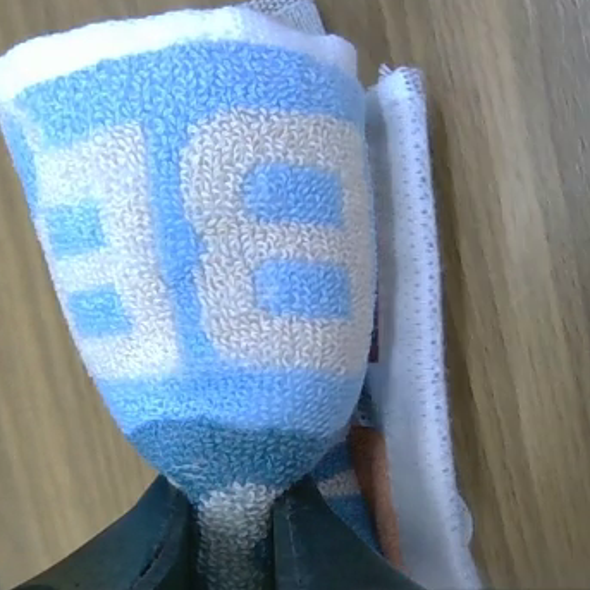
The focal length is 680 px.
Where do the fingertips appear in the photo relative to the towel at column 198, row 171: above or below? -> Below
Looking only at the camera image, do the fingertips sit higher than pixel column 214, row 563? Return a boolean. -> True
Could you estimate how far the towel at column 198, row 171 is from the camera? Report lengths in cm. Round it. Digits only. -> 11
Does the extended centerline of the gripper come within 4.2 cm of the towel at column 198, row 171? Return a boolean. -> False
